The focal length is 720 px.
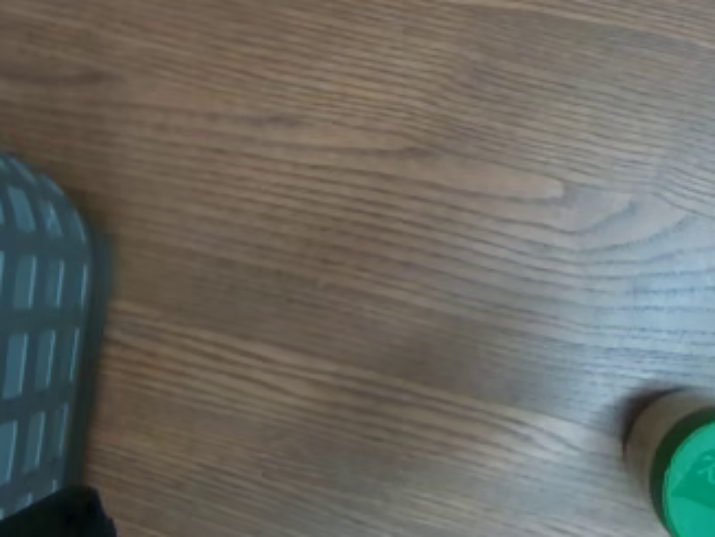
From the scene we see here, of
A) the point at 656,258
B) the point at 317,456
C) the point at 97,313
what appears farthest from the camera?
the point at 97,313

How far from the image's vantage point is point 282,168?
0.401 metres

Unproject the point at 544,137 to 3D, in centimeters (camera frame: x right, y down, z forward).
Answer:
(10.0, -7.0, 37.4)

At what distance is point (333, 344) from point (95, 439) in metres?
0.140

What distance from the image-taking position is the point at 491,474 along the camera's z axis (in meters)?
0.369

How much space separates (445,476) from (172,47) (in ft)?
0.912

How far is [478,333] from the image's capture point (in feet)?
1.230

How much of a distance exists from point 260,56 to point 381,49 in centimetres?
6.7

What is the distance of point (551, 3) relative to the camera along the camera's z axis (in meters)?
0.377

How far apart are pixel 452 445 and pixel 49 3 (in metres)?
0.332

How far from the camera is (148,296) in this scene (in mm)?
411

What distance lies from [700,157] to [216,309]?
0.272m

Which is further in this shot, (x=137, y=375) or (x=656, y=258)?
(x=137, y=375)

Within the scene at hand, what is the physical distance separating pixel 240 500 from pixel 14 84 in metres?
0.263

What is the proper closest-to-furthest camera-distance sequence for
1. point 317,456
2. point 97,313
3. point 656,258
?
point 656,258
point 317,456
point 97,313

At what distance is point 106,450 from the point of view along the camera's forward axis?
41.1 cm

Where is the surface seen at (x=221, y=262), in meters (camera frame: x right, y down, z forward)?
(-0.072, -0.003, 0.405)

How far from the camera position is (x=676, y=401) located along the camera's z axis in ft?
1.106

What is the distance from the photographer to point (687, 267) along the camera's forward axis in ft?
1.164

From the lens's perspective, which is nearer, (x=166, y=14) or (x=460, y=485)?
(x=460, y=485)

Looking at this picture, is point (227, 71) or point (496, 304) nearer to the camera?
point (496, 304)

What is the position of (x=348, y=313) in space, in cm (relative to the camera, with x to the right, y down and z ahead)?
(-0.3, 2.4, 38.9)

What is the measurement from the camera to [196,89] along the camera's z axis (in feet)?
1.357
